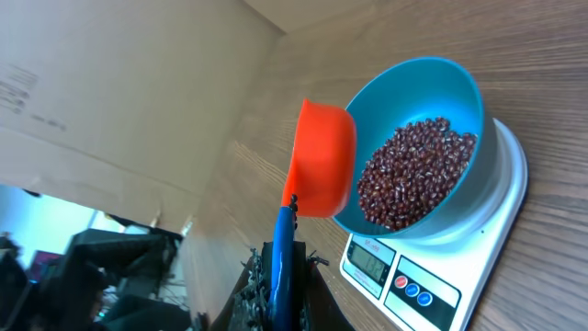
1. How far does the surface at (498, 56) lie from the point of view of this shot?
around 32.2 centimetres
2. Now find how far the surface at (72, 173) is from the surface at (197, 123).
around 38.6 centimetres
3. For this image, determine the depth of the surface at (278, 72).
around 86.1 centimetres
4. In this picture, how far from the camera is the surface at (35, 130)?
around 79.6 centimetres
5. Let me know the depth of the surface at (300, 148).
around 14.0 centimetres
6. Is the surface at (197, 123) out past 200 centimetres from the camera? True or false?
false
